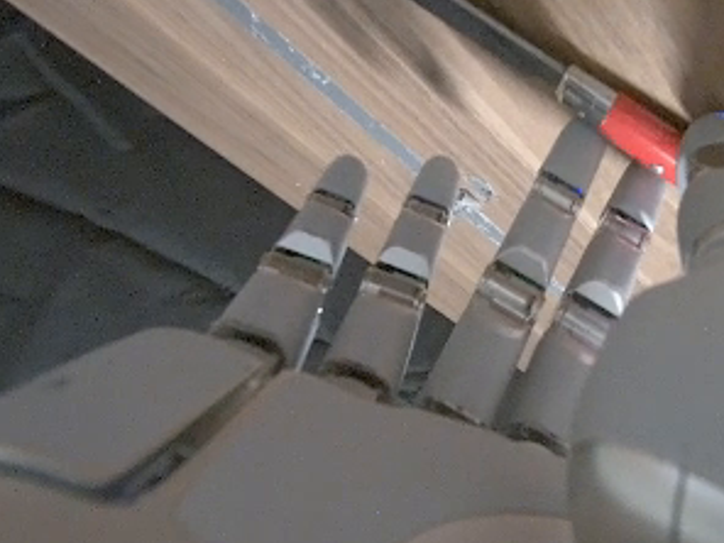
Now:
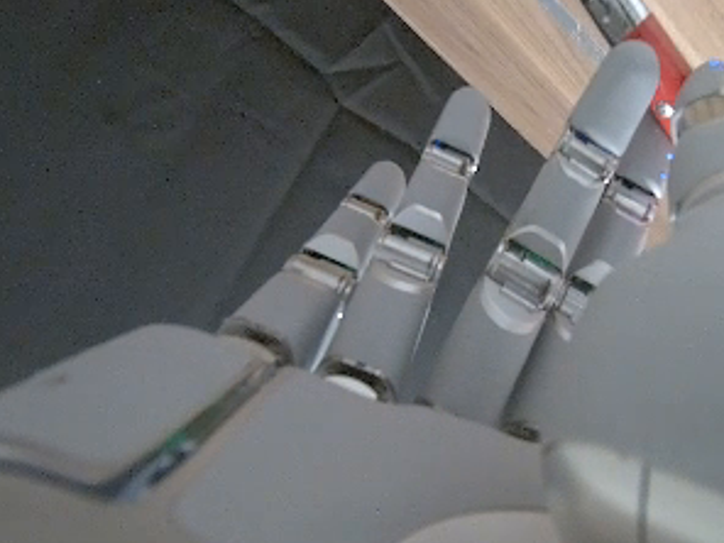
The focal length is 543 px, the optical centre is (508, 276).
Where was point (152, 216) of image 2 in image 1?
out of view
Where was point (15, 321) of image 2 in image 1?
out of view
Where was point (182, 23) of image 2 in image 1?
out of view
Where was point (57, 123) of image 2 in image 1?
out of view
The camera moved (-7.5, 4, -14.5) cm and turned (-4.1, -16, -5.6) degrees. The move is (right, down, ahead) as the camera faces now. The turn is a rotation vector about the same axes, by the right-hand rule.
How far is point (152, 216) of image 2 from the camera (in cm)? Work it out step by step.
Same point in image 1: out of view, so can't triangulate
Estimated depth ≈ 55.1 cm
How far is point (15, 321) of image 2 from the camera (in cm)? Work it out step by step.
Same point in image 1: out of view, so can't triangulate
Estimated depth ≈ 53.0 cm
